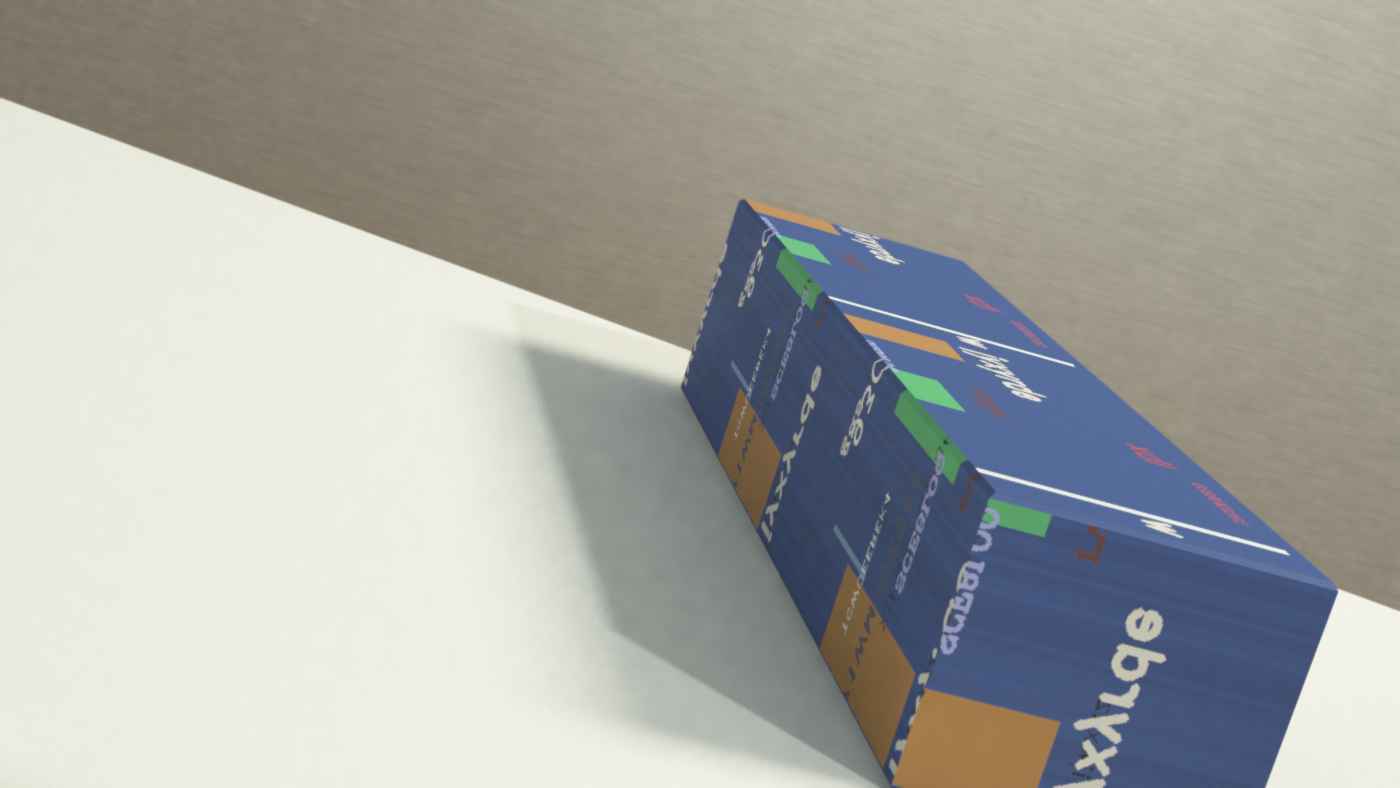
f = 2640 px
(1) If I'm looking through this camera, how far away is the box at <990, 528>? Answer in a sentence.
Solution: The depth is 0.313 metres.
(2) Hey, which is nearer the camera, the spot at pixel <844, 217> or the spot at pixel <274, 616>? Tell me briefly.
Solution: The spot at pixel <274, 616>.
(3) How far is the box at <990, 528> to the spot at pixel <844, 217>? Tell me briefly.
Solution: About 2.825 metres apart.
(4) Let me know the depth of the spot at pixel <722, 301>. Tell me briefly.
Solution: Around 0.490 metres.
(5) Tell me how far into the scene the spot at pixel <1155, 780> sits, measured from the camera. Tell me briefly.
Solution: Depth: 0.325 metres.
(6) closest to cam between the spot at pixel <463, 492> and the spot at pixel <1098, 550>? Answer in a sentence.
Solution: The spot at pixel <1098, 550> is nearer.
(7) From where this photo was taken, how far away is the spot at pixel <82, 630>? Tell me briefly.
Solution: 0.291 metres, roughly.
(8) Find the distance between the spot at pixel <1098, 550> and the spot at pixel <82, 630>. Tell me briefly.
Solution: roughly 0.119 metres
